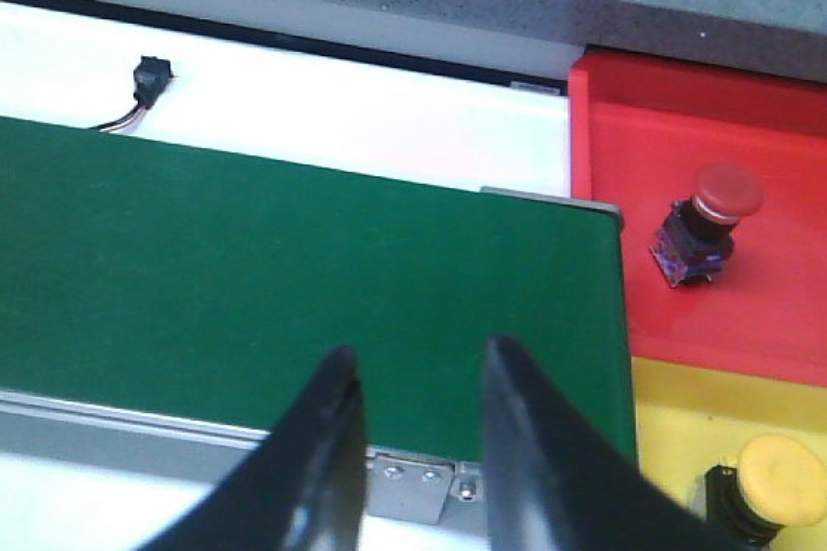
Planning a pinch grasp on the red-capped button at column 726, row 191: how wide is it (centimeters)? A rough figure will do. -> 4
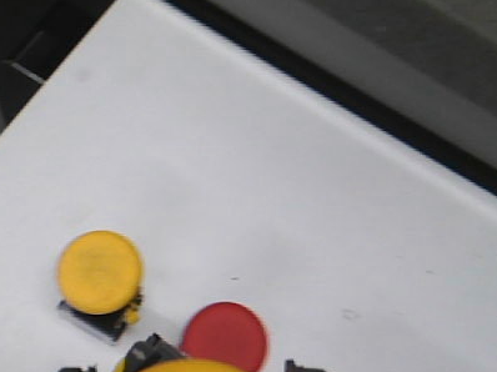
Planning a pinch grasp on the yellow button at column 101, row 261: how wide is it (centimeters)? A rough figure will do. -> 4
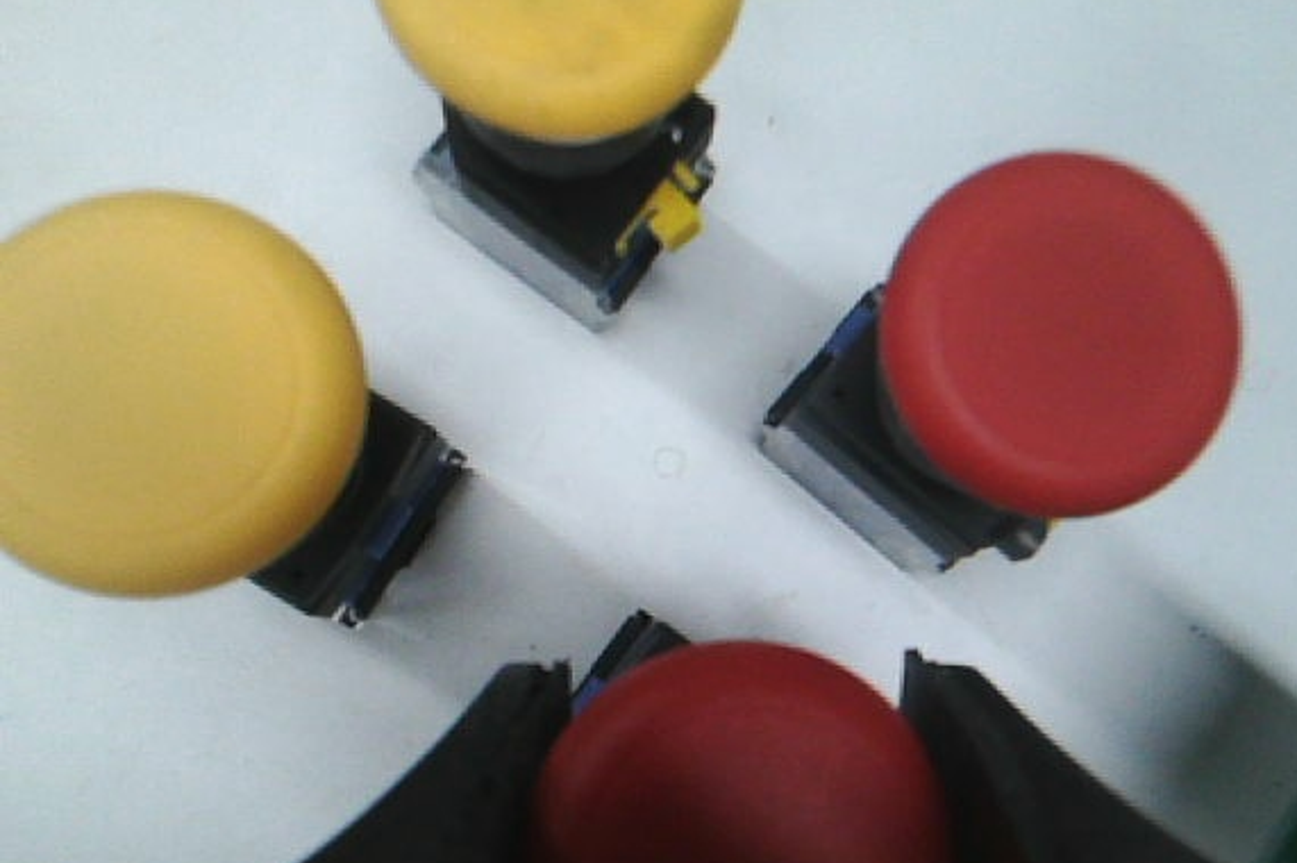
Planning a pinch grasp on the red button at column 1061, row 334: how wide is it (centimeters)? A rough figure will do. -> 4
